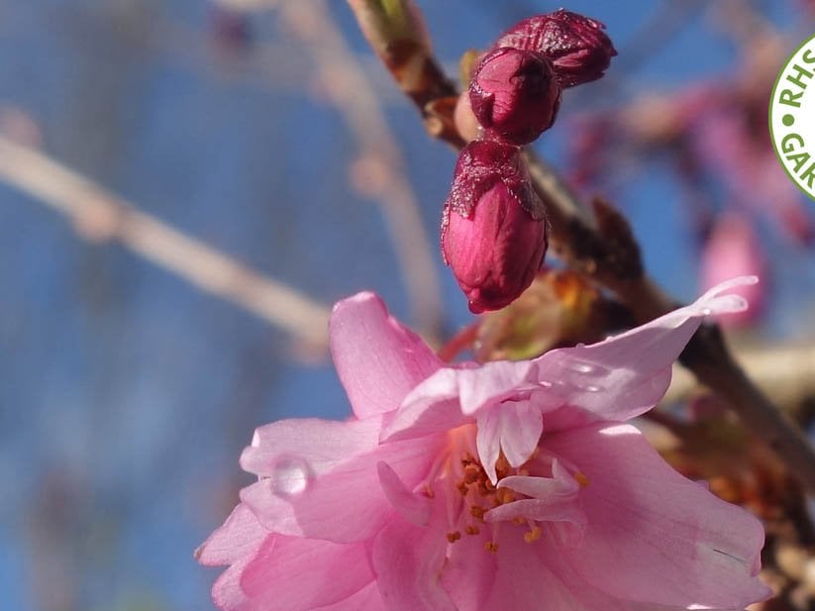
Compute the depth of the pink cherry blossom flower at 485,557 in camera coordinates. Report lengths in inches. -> Estimated at 3.9 in.
